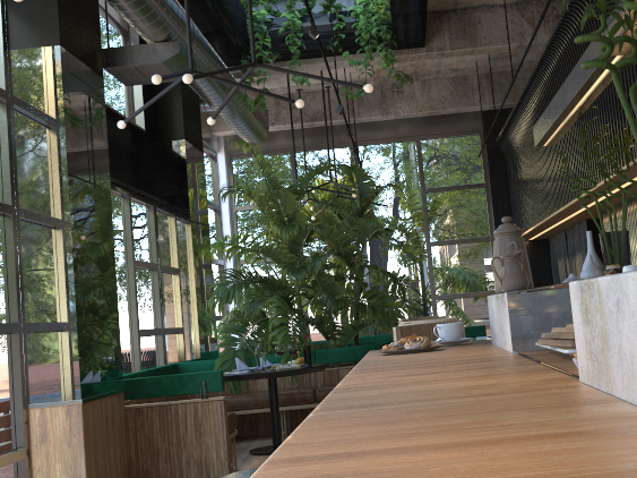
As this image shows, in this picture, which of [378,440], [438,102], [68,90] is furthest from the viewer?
[438,102]

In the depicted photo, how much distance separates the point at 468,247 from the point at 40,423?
9097 mm

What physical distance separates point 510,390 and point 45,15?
255 inches

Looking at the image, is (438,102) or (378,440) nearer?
(378,440)

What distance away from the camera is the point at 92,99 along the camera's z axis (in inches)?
311

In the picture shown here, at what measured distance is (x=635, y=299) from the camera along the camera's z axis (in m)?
1.08

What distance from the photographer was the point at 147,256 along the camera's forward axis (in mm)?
10909

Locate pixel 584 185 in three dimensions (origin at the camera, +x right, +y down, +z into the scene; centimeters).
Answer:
(238, -48, 886)

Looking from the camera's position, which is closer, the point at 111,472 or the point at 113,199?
the point at 111,472

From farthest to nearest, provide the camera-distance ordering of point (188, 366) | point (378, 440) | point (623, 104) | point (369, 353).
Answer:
point (188, 366), point (369, 353), point (623, 104), point (378, 440)

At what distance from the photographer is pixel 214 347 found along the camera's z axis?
11.8m

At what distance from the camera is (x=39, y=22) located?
7.26 m

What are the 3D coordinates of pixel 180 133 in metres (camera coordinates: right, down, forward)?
(-1.53, -1.18, 11.22)

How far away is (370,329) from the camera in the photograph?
15.1 meters

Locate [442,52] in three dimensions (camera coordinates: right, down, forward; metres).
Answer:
(1.38, -2.07, 11.06)

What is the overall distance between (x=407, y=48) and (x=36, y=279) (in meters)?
5.43

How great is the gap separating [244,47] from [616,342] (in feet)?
31.4

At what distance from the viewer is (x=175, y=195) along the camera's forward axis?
36.6 feet

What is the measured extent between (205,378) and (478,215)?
7.93 meters

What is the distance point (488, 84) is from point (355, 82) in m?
1.92

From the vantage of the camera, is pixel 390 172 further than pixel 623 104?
Yes

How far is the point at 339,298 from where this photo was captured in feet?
36.0

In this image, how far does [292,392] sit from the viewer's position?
406 inches
